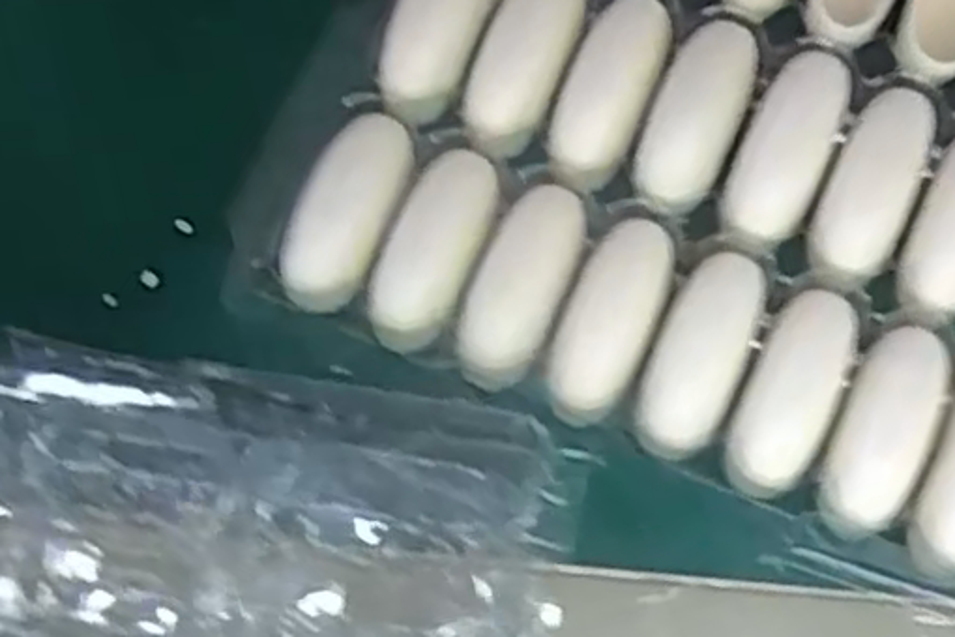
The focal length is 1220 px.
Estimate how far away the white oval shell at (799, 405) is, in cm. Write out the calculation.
Edges: (834, 292), (746, 493)
Physical span ≈ 6.9 cm
Apparent span = √((834 - 746)² + (493 - 292)²) = 219 px
Depth = focal length · physical span / apparent span = 1220 · 6.9 / 219 = 38.4 cm
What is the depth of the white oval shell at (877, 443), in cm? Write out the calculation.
Edges: (926, 329), (845, 533)
Physical span ≈ 6.9 cm
Apparent span = √((926 - 845)² + (533 - 329)²) = 219 px
Depth = focal length · physical span / apparent span = 1220 · 6.9 / 219 = 38.4 cm
